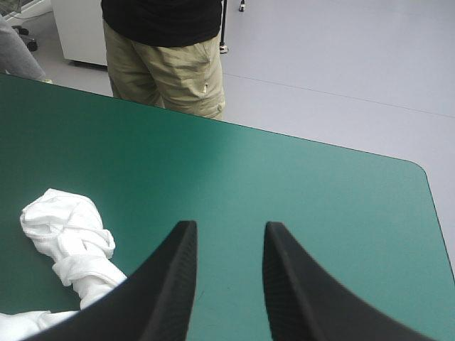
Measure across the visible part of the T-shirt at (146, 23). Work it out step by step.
Actual span ≈ 30.0 cm
Edges: (106, 23), (220, 23)
Span in pixels = 220 − 106 = 114 px
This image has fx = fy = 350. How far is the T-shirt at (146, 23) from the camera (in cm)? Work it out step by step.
Distance from the camera = focal length × actual span / span in pixels = 350 × 30.0 / 114 = 92.1 cm
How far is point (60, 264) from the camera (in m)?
0.47
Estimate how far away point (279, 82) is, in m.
2.61
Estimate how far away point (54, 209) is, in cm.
54.4
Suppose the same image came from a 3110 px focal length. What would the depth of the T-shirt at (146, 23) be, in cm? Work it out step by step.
Distance from the camera = focal length × actual span / span in pixels = 3110 × 30.0 / 114 = 818.4 cm
